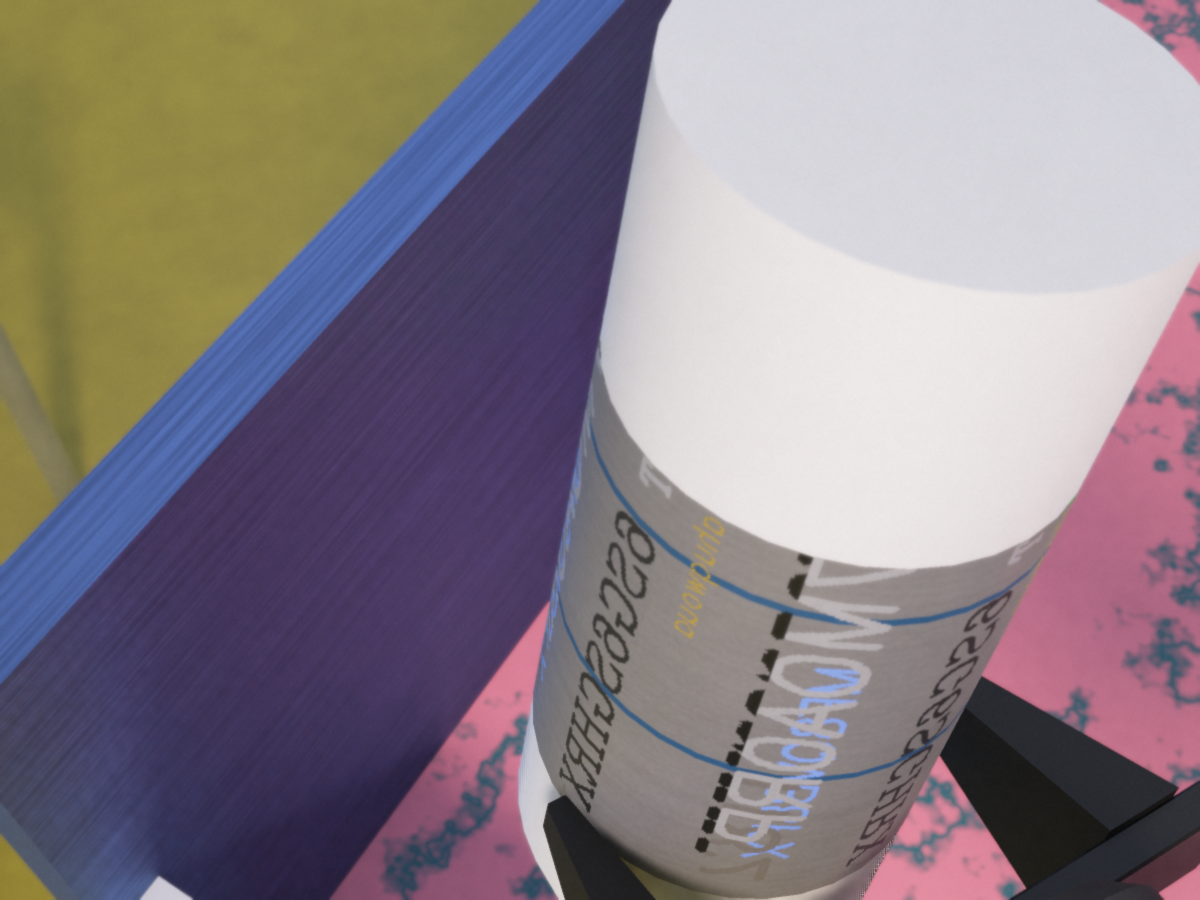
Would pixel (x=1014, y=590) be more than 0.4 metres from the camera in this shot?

no

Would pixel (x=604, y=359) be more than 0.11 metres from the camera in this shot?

yes

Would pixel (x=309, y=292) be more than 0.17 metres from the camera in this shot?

yes

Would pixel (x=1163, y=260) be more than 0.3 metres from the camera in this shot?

no

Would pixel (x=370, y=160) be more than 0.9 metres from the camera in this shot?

yes

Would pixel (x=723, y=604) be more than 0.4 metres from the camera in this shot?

no

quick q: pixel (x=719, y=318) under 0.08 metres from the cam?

no

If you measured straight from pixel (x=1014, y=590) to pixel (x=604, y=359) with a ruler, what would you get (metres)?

Straight line: 0.06 metres.

